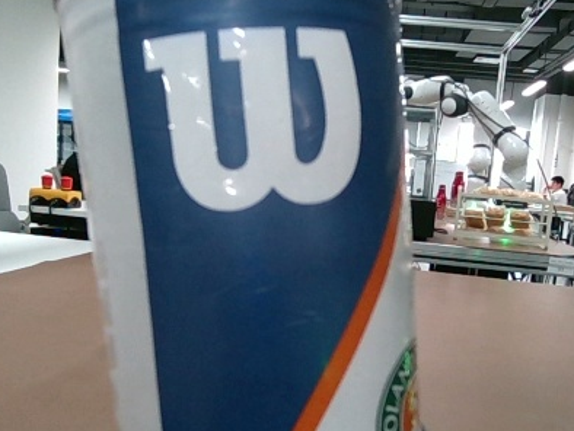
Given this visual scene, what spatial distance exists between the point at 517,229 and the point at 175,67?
1975 mm

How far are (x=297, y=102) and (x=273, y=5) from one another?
0.015 meters

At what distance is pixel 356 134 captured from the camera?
9.7 centimetres

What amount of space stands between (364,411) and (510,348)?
0.571 meters

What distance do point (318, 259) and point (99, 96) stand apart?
45 millimetres

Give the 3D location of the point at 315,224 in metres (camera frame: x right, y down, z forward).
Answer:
(0.005, 0.002, 0.093)

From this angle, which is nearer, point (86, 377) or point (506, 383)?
point (86, 377)

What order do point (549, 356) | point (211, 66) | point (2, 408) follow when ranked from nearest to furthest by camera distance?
point (211, 66)
point (2, 408)
point (549, 356)

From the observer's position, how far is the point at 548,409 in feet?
1.446

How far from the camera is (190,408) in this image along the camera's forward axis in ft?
0.310

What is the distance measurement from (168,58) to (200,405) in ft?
0.185

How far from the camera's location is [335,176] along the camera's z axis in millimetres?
95

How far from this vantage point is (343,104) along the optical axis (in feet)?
0.313

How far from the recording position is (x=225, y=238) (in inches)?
3.63

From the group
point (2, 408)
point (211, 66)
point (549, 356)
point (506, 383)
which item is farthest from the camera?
point (549, 356)

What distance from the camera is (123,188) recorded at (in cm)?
9.7

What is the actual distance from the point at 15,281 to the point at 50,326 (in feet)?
0.742

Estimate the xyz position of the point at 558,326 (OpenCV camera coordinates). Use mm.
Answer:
(364, 149, 720)

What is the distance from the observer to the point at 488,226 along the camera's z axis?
75.16 inches

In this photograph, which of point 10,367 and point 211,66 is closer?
point 211,66

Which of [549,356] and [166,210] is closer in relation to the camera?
[166,210]

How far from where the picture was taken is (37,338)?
54.6 cm

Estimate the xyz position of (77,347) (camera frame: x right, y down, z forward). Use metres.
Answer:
(-0.192, 0.122, 0.529)
